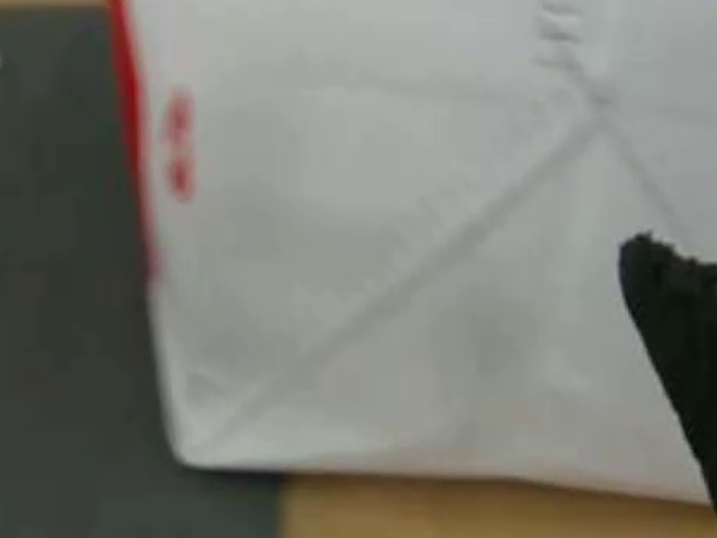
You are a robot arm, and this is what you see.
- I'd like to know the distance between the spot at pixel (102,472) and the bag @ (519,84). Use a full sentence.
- The vector from the spot at pixel (102,472) to the bag @ (519,84) has a length of 15.3 centimeters.
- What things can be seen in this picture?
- There is a creased white package with red markings, a dark grey surface, a tan surface and a black pointed shape.
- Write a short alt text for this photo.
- A blurry close-up of a creased white package with red markings, with a black shape at the right edge.
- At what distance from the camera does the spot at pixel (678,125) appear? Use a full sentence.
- The range from the camera to the spot at pixel (678,125) is 18.7 centimeters.
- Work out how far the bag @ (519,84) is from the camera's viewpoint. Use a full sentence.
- The estimated depth of the bag @ (519,84) from the camera is 18.5 centimeters.
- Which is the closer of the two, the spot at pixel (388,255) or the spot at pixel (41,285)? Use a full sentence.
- Of the spot at pixel (388,255) and the spot at pixel (41,285), nearest the camera position is the spot at pixel (388,255).
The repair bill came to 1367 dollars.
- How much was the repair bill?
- 1367 dollars
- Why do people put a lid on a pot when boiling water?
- A lid keeps the heat in, so the water boils faster.
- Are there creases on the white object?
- Yes, the white object has visible creases, including a long diagonal one.
